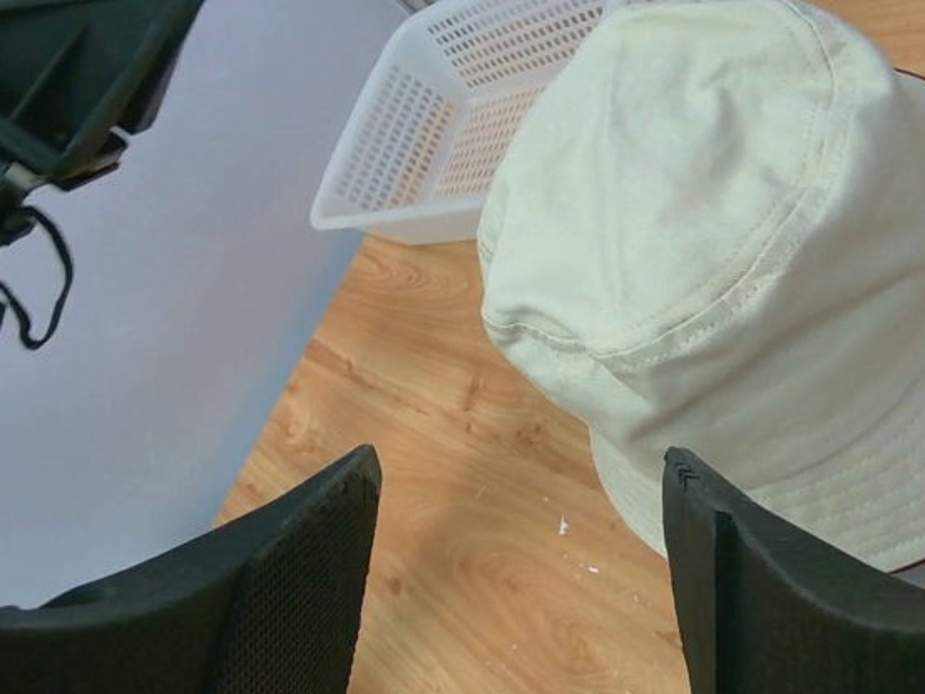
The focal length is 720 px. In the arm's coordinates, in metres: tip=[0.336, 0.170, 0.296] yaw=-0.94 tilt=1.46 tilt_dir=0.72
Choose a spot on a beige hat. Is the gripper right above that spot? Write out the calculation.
Beige hat: pixel (787, 275)
Where the gripper would land: (894, 666)
Offset right in the image ≈ 0.048 m (as if seen from straight overhead; perspective puts the point's pixel left of the landing spot)
Offset up in the image ≈ 0.060 m
Image right, in the arm's axes = (cos(yaw), sin(yaw)) = (cos(-0.94), sin(-0.94)) = (0.590, -0.808)
Image up, in the arm's axes = (-sin(yaw), cos(yaw)) = (0.808, 0.590)
Move = offset right · image right + offset up · image up = 0.048 · (0.590, -0.808) + 0.060 · (0.808, 0.590) = (0.077, -0.003) m
Target = tip + move = (0.336, 0.170) + (0.077, -0.003) = (0.413, 0.167) m
Length of the move = √(0.077² + (-0.003)²) = 0.077 m
Lined up (within 0.02 m)? 0.077 ≥ 0.02, so no
